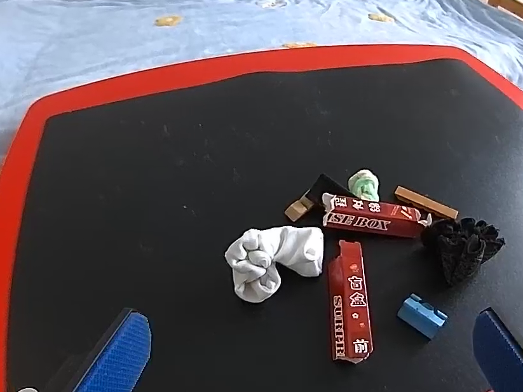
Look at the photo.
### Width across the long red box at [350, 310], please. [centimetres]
~2.7 centimetres

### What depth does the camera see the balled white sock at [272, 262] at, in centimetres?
~26.2 centimetres

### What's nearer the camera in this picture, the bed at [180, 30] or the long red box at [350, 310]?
the long red box

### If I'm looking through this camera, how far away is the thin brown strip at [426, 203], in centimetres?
~34.4 centimetres

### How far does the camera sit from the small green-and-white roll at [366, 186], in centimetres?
~33.7 centimetres

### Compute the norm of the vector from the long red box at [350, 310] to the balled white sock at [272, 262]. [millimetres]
~61 millimetres

